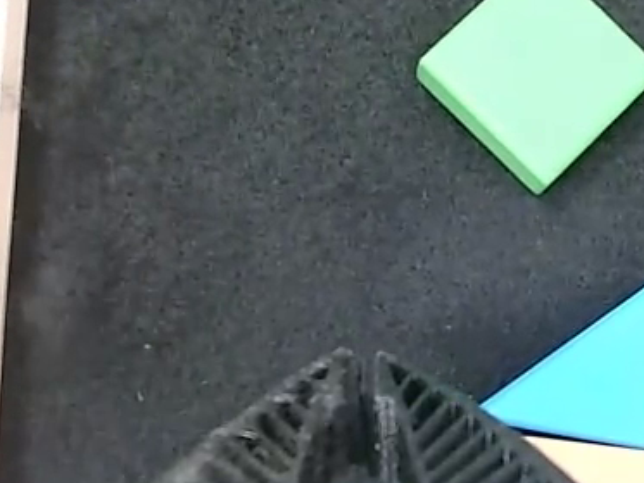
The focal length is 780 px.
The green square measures 4 centimeters across.
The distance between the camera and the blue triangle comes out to 15 centimeters.
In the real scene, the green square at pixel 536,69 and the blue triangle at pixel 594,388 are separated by 6 centimeters, point to point.
